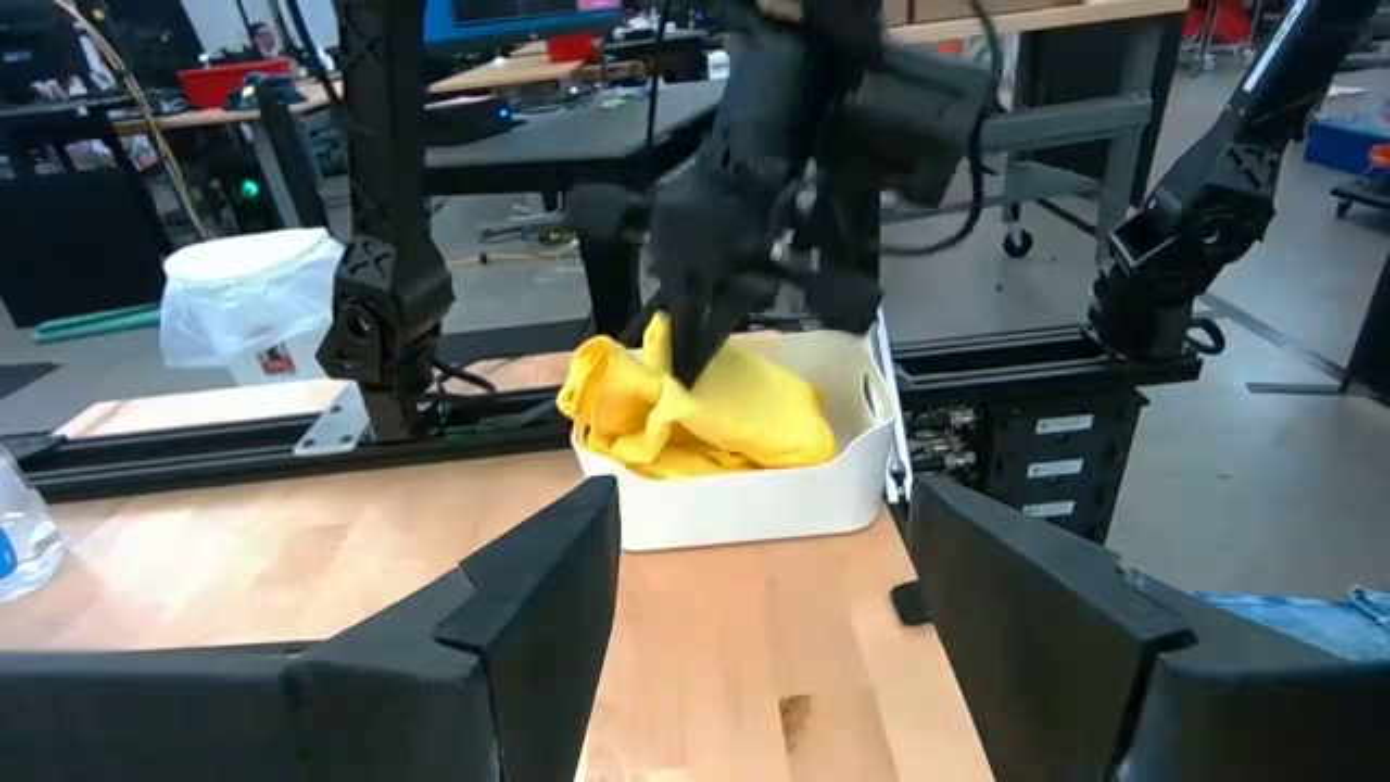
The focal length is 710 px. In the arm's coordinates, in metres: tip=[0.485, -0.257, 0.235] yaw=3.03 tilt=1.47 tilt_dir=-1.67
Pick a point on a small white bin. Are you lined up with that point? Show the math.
Small white bin: pixel (750, 498)
Where the gripper would land if lowered vertically: below the image
Error right in the image ≈ 0.004 m
Error up in the image ≈ 0.263 m
Image right, in the arm's axes = (cos(yaw), sin(yaw)) = (cos(3.03), sin(3.03)) = (-0.994, 0.111)
Image up, in the arm's axes = (-sin(yaw), cos(yaw)) = (-0.111, -0.994)
Move = error right · image right + error up · image up = 0.004 · (-0.994, 0.111) + 0.263 · (-0.111, -0.994) = (-0.033, -0.261) m
Target = tip + move = (0.485, -0.257) + (-0.033, -0.261) = (0.452, -0.518) m
Distance to move = √((-0.033)² + (-0.261)²) = 0.263 m
Lined up (within 0.02 m)? 0.263 ≥ 0.02, so no
